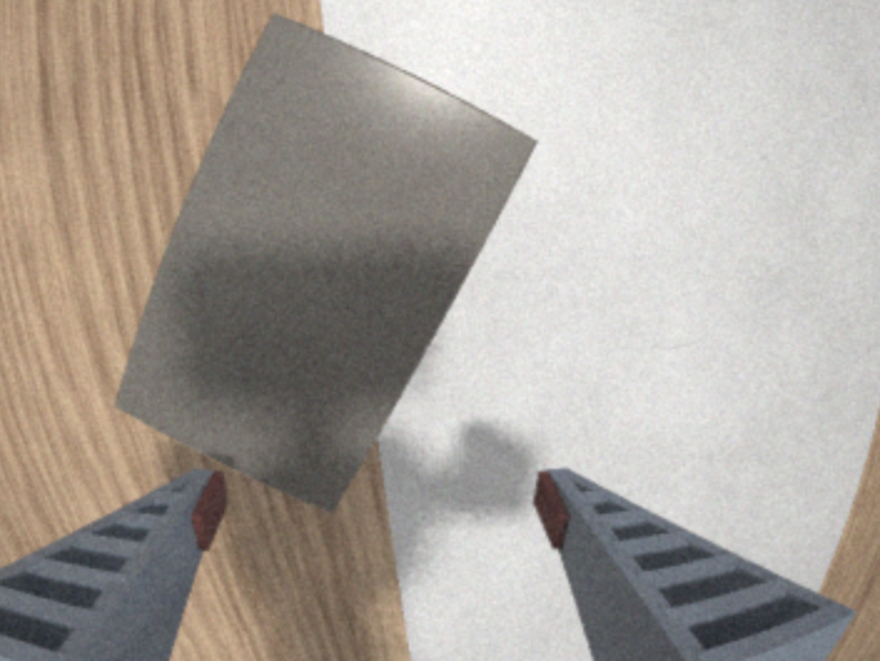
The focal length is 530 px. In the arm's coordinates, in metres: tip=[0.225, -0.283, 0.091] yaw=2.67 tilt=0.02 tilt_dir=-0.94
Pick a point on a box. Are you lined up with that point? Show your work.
Box: pixel (315, 260)
Spot straight below the gripper: (384, 376)
Gap right in the image ≈ -0.014 m
Gap up in the image ≈ 0.047 m
Image right, in the arm's axes = (cos(yaw), sin(yaw)) = (cos(2.67), sin(2.67)) = (-0.891, 0.454)
Image up, in the arm's axes = (-sin(yaw), cos(yaw)) = (-0.454, -0.891)
Move = gap right * image right + gap up * image up = -0.014 * (-0.891, 0.454) + 0.047 * (-0.454, -0.891) = (-0.009, -0.048) m
Target = tip + move = (0.225, -0.283) + (-0.009, -0.048) = (0.216, -0.331) m
Distance to move = sqrt((-0.009)^2 + (-0.048)^2) = 0.049 m
Lined up (within 0.02 m)? 0.049 >= 0.02, so no
